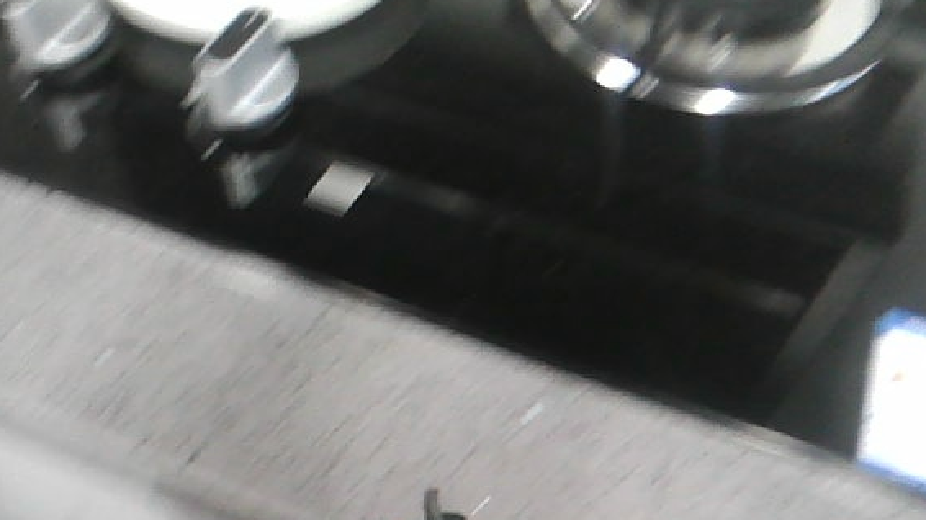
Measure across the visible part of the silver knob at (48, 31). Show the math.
True size ≈ 4.3 cm
Edge pixels: (7, 31), (108, 31)
Apparent size = 108 − 7 = 101 px
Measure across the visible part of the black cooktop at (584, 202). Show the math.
True size ≈ 35.3 cm
Edge pixels: (42, 181), (908, 216)
Apparent size = √((908 − 42)² + (216 − 181)²) = 867 px
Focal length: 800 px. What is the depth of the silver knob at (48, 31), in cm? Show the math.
Depth = focal length × true size / apparent size = 800 × 4.3 / 101 = 34.1 cm
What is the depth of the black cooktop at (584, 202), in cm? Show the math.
Depth = focal length × true size / apparent size = 800 × 35.3 / 867 = 32.6 cm
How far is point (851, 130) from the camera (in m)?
0.35
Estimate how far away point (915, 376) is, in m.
0.28
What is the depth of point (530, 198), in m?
0.33
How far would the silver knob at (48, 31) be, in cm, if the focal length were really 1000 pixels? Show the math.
Depth = focal length × true size / apparent size = 1000 × 4.3 / 101 = 42.6 cm
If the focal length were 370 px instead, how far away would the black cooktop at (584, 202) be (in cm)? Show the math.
Depth = focal length × true size / apparent size = 370 × 35.3 / 867 = 15.1 cm
